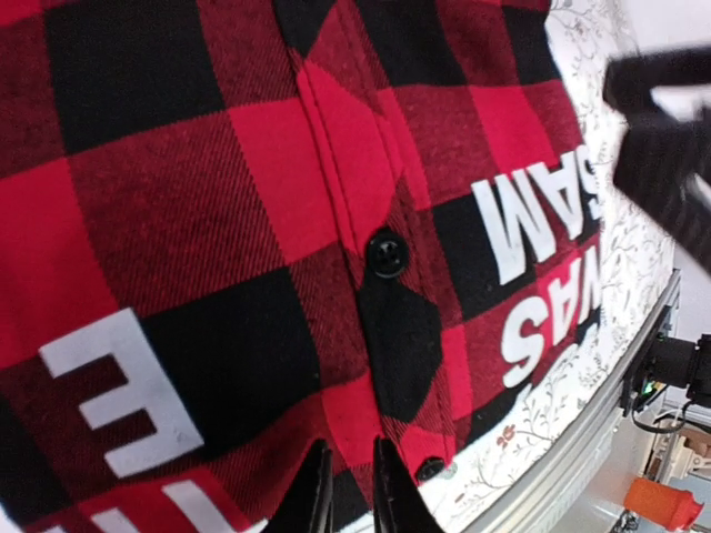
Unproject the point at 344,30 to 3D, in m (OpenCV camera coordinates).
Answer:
(-0.002, -0.065, 0.093)

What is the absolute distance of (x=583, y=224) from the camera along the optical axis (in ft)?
0.49

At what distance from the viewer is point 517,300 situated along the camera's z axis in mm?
127

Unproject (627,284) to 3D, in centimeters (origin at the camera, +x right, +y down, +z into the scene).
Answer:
(27.3, 2.3, 30.7)

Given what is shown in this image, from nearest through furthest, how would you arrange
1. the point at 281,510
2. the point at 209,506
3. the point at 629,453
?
the point at 281,510, the point at 209,506, the point at 629,453

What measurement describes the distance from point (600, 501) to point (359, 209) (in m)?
0.61

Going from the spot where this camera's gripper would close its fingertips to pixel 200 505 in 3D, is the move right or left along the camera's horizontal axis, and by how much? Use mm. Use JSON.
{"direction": "left", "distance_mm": 40}

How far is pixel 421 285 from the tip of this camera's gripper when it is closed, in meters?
0.05

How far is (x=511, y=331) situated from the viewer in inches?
5.06

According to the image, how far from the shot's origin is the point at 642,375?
358 mm

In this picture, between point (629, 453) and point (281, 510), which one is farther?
point (629, 453)

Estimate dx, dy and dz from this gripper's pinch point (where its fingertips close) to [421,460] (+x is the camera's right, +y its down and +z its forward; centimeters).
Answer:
(2.4, 1.8, 2.6)

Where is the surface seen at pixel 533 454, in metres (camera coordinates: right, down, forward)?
(0.137, 0.146, 0.238)

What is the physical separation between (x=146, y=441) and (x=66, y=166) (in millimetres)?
63

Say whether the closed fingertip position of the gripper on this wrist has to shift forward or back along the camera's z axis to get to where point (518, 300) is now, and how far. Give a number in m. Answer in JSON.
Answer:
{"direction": "forward", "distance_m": 0.034}

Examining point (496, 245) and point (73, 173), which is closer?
point (73, 173)

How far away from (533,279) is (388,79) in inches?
3.48

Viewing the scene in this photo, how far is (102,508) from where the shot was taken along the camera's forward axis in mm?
66

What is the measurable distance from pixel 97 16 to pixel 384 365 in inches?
4.63

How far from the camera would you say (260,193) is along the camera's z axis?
0.08m

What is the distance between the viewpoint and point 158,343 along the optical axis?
2.87 inches

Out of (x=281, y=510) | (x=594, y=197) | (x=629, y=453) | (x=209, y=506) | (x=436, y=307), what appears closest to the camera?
(x=281, y=510)

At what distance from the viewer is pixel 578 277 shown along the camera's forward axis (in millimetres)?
150

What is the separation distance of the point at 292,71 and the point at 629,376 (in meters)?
0.45

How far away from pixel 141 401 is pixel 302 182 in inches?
2.48

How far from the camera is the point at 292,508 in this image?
2.42 inches

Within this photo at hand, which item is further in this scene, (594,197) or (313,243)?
(594,197)
